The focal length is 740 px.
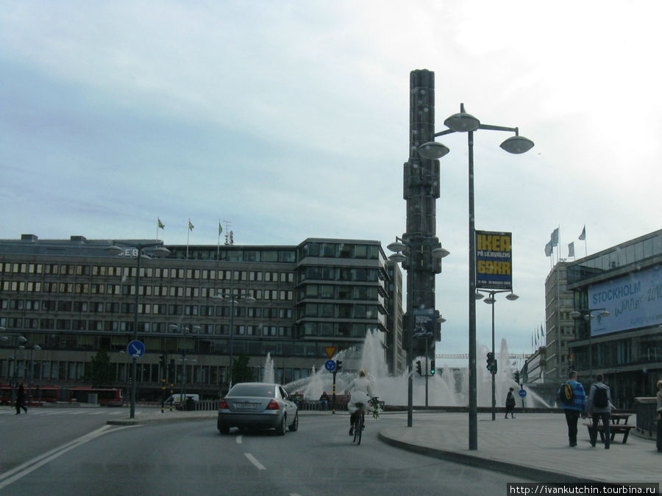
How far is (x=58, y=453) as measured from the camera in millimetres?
14000

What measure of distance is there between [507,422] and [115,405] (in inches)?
1766

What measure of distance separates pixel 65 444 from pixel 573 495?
1102 cm

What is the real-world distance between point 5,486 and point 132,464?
9.47 ft

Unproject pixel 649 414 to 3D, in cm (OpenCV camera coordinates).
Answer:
(868, 452, 2023)

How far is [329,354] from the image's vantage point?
106 ft

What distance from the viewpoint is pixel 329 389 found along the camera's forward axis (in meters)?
78.4

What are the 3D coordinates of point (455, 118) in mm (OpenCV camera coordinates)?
(2550, -2648, 15203)

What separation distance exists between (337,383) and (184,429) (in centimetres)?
5730

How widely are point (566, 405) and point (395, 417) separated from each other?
24.7 meters

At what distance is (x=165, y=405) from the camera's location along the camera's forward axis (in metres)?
61.8

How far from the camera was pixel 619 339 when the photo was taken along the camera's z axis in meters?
73.6

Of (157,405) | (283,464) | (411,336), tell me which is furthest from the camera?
(157,405)

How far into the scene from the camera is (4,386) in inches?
2825

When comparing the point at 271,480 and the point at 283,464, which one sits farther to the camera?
the point at 283,464

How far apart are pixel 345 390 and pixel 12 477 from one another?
199 ft

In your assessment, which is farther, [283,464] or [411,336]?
[411,336]

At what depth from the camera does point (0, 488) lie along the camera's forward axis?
374 inches

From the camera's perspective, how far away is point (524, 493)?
9430mm

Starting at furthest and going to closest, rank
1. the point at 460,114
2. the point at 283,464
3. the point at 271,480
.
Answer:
the point at 460,114 > the point at 283,464 > the point at 271,480

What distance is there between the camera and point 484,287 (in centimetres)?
1590

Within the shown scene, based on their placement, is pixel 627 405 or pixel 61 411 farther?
pixel 627 405

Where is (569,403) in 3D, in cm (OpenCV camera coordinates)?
(537, 349, 1672)
